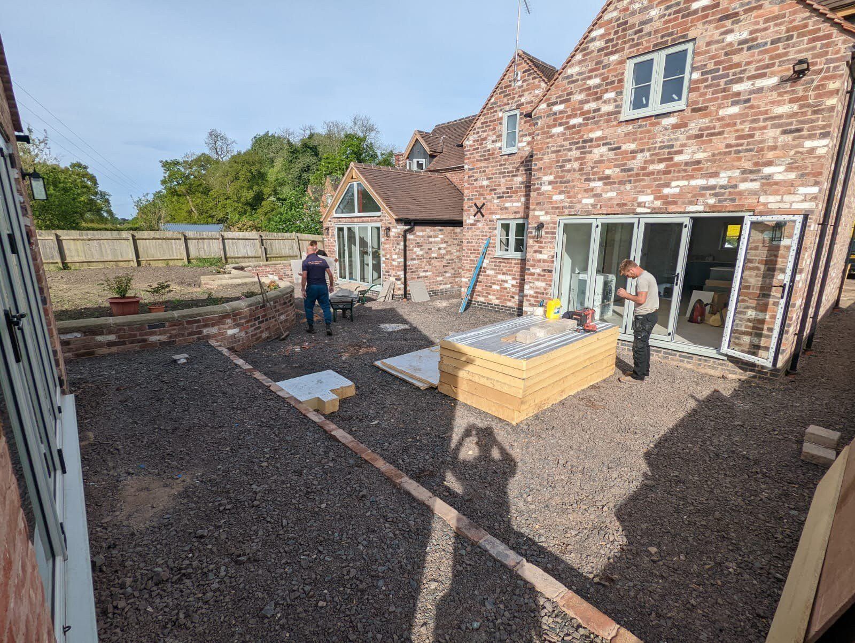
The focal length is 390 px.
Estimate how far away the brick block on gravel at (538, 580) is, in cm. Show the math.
Endpoints: (518, 564), (562, 595)
Real size ~ 34.4 cm
Size in pixels = sqrt((562 - 518)**2 + (595 - 564)**2) = 54 px
Distance = focal length * real size / size in pixels = 390 * 34.4 / 54 = 248.4 cm
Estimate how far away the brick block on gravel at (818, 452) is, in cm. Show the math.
Endpoints: (801, 450), (835, 459)
Real size ~ 36.0 cm
Size in pixels = sqrt((835 - 801)**2 + (459 - 450)**2) = 35 px
Distance = focal length * real size / size in pixels = 390 * 36.0 / 35 = 401.1 cm
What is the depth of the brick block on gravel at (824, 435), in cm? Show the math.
Endpoints: (804, 432), (839, 442)
Real size ~ 37.6 cm
Size in pixels = sqrt((839 - 804)**2 + (442 - 432)**2) = 36 px
Distance = focal length * real size / size in pixels = 390 * 37.6 / 36 = 407.3 cm
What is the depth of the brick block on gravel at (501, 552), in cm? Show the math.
Endpoints: (482, 539), (518, 564)
Real size ~ 30.6 cm
Size in pixels = sqrt((518 - 482)**2 + (564 - 539)**2) = 44 px
Distance = focal length * real size / size in pixels = 390 * 30.6 / 44 = 271.2 cm
